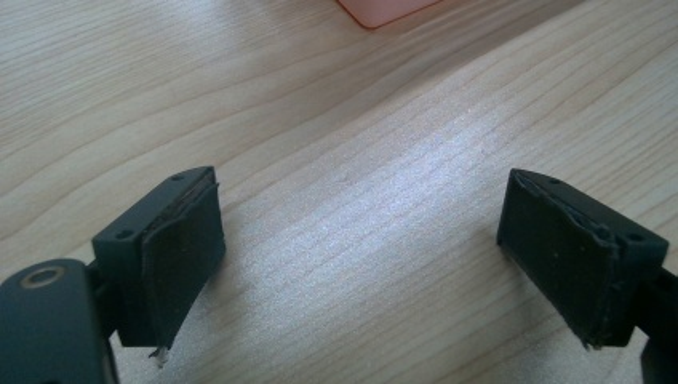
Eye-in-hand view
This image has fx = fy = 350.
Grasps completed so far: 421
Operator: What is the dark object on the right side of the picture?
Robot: A black gripper finger
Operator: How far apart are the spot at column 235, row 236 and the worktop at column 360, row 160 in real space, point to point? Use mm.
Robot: 47 mm.
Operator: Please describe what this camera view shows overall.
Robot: Two black gripper jaws are held open above a pale surface with a wood grain pattern, with nothing between them. Light reflects off the surface in the middle, and the corner of a pinkish item shows at the top edge.
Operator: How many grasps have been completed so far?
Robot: 421 grasps
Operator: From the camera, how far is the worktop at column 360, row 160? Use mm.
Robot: 116 mm.
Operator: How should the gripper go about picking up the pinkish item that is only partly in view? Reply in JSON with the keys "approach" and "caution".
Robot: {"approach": "Move the camera so the whole item is in view, then line up the open jaws on either side of it and close them slowly.", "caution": "Only a corner is visible, so check its shape and use a light grip at first."}
